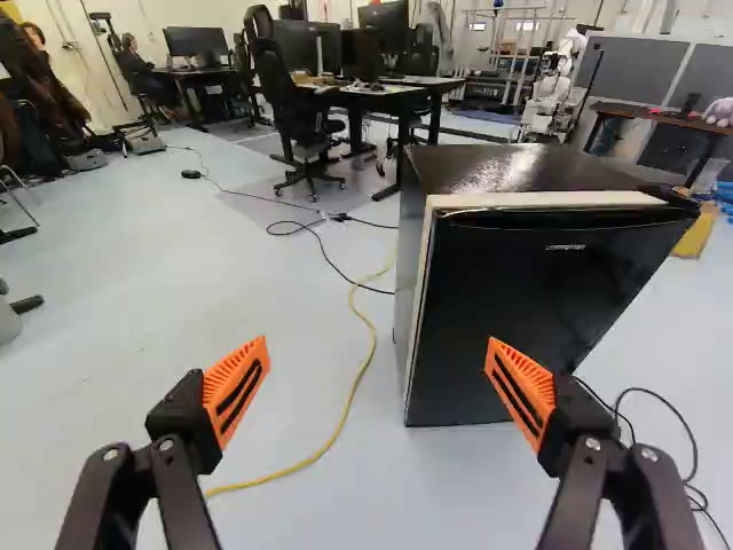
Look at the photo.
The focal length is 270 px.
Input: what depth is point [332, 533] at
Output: ~29.1in
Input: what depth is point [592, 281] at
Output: ~21.4in
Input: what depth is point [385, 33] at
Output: ~83.2in
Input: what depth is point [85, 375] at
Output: ~43.3in
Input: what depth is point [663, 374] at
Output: ~44.5in
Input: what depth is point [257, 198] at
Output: ~95.0in
